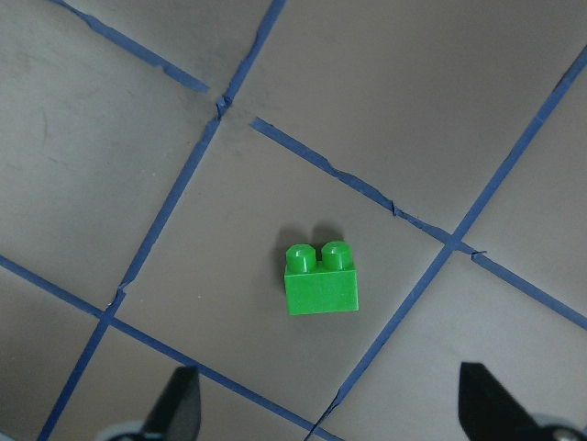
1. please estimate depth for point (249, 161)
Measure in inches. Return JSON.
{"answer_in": 14.8}
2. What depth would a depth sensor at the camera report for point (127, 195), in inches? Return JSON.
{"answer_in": 15.3}
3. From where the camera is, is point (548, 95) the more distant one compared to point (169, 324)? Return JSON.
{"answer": false}
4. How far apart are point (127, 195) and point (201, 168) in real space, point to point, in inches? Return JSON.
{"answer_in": 2.9}
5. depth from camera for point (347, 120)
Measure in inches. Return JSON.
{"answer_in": 14.4}
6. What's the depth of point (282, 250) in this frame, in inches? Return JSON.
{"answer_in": 15.6}
